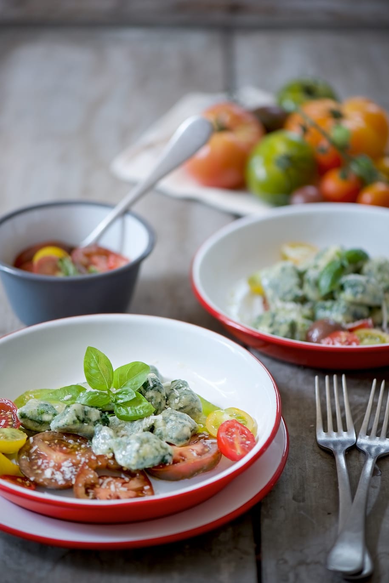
Q1. width of the silver fork at <339, 451>? Answer in a sentence.
A1. It measures about 2.4 centimetres.

Q2. Which is the more distant of the green heirloom tomato at <280, 166> and the sliced heirloom tomato at <110, 482>? Answer in a sentence.
A2. I think the green heirloom tomato.

Q3. how long the red heirloom tomato at <226, 147> is? Answer in a sentence.
A3. I'd put the red heirloom tomato at <226, 147> at 9.1 centimetres.

Q4. open gripper how much for the green heirloom tomato at <280, 166>? Answer in a sentence.
A4. I'd put it at 7.6 centimetres.

Q5. Which object, the metal spoon or the red heirloom tomato at <226, 147>, has more distance to the camera? Tell me briefly.
A5. Probably the red heirloom tomato.

Q6. At what distance from the camera does the silver fork at <339, 451> appear? Answer in a sentence.
A6. I'd say 72.6 centimetres.

